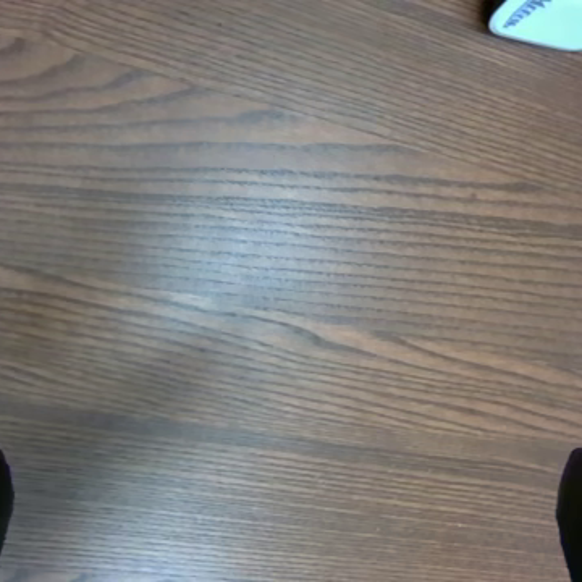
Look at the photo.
Does the TCP fall short of the white barcode scanner located at column 566, row 25 after 64 centimetres along its heading? -> no
teleop check: sideways distance from claw to the white barcode scanner located at column 566, row 25? -> right by 18.4 centimetres
In the camera's picture, would you move the gripper up or down to point at the white barcode scanner located at column 566, row 25? -> up
